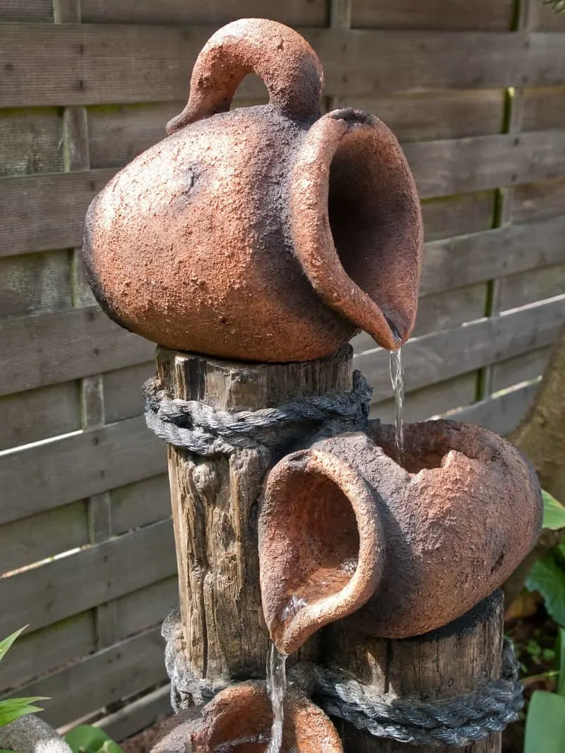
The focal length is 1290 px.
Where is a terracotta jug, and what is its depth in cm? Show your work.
Pixel: (261, 217)
Opposite edges: (96, 293), (400, 148)
Size in the image = sqrt((400 - 96)^2 + (293 - 148)^2) = 337 px
Actual size ≈ 21.2 cm
Distance from the camera = focal length * actual size / size in the image = 1290 * 21.2 / 337 = 81.2 cm
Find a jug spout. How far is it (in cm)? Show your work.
Pixel: (358, 224)
Opposite edges: (335, 111), (387, 348)
Size in the image = sqrt((387 - 335)^2 + (348 - 111)^2) = 243 px
Actual size ≈ 15.7 cm
Distance from the camera = focal length * actual size / size in the image = 1290 * 15.7 / 243 = 83.3 cm
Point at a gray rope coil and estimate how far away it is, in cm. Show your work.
Pixel: (370, 703)
Opposite edges: (168, 672), (515, 718)
Size in the image = sqrt((515 - 168)^2 + (718 - 672)^2) = 350 px
Actual size ≈ 23.3 cm
Distance from the camera = focal length * actual size / size in the image = 1290 * 23.3 / 350 = 85.9 cm
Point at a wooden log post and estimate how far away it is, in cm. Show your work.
Pixel: (230, 506)
Opposite edges: (210, 680), (246, 363)
Size in the image = sqrt((246 - 210)^2 + (680 - 363)^2) = 319 px
Actual size ≈ 21.3 cm
Distance from the camera = focal length * actual size / size in the image = 1290 * 21.3 / 319 = 86.1 cm
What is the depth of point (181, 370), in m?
0.852
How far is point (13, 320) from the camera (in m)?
1.124
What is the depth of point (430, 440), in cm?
89.0
